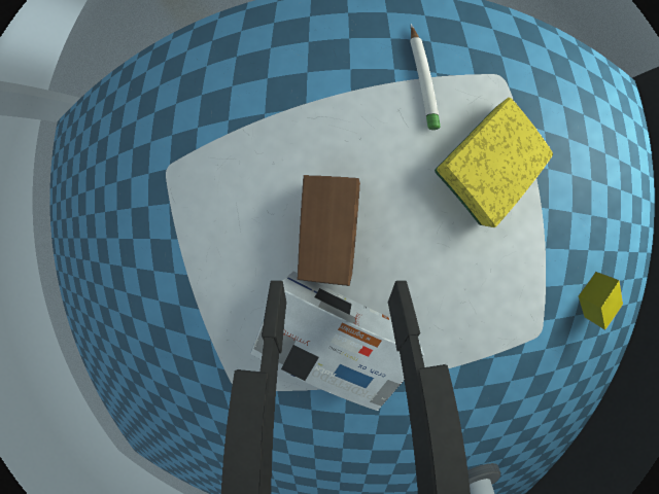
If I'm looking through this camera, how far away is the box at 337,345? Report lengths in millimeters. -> Around 167 mm.
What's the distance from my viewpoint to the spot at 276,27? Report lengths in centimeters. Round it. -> Around 17 cm.
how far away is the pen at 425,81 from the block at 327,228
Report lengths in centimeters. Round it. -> Around 15 cm.
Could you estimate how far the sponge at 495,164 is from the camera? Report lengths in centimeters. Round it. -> Around 14 cm.
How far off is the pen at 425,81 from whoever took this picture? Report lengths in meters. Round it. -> Around 0.16 m.
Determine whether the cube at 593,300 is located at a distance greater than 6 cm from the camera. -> Yes.
